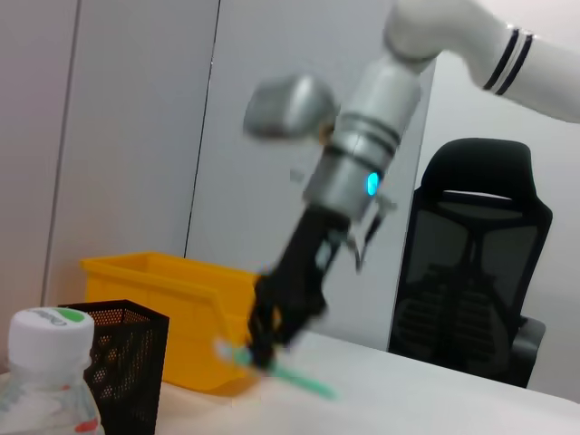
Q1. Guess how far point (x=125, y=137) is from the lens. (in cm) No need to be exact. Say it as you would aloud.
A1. seventy-seven centimetres

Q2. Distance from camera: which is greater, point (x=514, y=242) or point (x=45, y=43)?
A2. point (x=514, y=242)

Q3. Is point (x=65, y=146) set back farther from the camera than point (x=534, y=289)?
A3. no

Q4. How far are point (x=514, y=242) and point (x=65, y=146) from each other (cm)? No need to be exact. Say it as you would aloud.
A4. one hundred fifty-six centimetres

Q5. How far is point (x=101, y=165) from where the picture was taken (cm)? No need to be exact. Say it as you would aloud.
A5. seventy-three centimetres

